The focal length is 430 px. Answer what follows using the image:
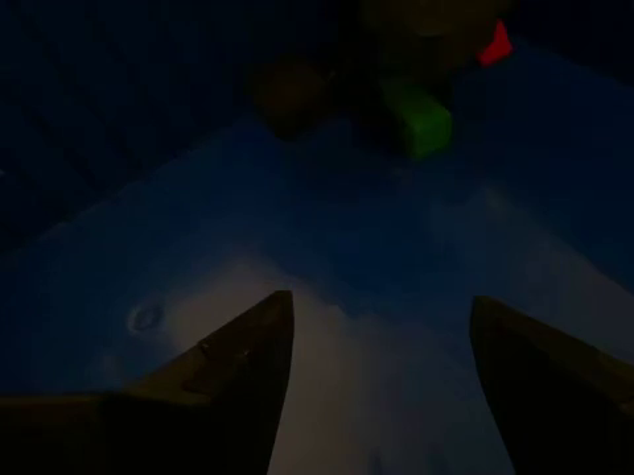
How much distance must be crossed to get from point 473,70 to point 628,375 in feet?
1.110

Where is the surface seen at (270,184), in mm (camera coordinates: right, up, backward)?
(-34, 39, -319)

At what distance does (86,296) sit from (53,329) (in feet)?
0.089

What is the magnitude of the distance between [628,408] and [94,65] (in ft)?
1.020

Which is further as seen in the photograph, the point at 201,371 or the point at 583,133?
the point at 583,133

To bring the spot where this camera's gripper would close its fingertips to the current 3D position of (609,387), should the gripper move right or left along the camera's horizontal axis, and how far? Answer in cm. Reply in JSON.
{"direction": "right", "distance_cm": 2.6}

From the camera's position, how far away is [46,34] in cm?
24.9

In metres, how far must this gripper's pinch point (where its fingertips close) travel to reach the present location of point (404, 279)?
0.156

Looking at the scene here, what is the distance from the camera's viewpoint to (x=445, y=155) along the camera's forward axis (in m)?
0.307

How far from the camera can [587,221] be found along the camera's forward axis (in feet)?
0.844

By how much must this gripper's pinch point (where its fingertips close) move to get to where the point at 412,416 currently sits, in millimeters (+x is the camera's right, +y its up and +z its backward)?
(33, -72, -107)

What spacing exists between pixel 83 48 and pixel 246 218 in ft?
0.463

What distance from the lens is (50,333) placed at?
280 mm

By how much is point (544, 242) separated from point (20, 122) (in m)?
0.330

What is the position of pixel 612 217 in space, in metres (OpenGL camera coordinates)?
(0.184, 0.013, -0.256)

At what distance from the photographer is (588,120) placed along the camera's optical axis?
11.80 inches

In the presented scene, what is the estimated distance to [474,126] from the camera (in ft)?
1.041

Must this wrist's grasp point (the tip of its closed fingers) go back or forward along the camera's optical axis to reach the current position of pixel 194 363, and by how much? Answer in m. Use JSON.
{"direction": "back", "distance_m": 0.039}

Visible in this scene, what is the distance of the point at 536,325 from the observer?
0.083 metres

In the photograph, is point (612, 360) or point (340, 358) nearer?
point (612, 360)

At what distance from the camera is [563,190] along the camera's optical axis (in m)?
0.272

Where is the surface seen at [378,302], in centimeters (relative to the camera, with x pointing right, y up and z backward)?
(3.7, -3.9, -25.3)

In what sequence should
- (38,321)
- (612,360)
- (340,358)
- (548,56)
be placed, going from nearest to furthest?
(612,360), (340,358), (38,321), (548,56)

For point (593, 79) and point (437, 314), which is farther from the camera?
point (593, 79)

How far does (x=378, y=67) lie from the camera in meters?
0.263

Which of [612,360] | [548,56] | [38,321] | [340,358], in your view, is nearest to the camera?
[612,360]

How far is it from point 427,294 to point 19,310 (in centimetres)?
26.8
